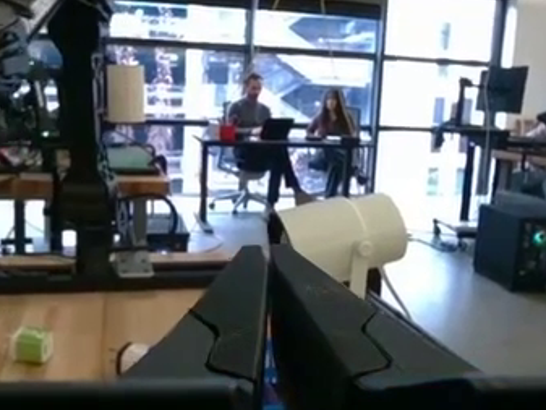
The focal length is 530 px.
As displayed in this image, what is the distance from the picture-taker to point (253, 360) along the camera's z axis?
0.063m

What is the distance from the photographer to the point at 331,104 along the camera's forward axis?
4.426 m

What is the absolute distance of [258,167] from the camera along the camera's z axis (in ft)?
13.857

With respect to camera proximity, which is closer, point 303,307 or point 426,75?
point 303,307

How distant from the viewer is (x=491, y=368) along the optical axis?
92.36 inches

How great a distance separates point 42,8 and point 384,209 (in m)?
0.452

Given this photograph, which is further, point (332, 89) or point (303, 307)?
point (332, 89)

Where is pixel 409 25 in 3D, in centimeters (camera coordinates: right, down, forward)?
(118.0, -157.2, 465.2)

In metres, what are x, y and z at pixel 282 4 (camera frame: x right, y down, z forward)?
(0.078, -1.694, 4.402)

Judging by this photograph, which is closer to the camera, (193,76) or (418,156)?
(193,76)

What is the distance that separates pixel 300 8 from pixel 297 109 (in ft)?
2.771

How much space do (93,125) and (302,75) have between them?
4048 millimetres

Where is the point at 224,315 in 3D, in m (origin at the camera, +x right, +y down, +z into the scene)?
(-0.007, 0.015, 0.074)

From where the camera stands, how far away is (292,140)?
4164mm

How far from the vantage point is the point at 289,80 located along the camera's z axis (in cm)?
453.7

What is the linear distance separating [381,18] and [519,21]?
1137mm

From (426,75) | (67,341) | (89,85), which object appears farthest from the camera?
(426,75)

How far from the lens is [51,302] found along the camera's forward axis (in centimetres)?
69.1

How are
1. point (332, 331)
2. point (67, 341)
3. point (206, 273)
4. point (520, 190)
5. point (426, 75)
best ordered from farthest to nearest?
point (426, 75) → point (520, 190) → point (206, 273) → point (67, 341) → point (332, 331)

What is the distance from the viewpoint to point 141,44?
13.870 ft

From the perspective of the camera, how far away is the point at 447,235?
3958 millimetres

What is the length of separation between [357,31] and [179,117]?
1711 millimetres

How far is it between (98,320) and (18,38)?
368 millimetres
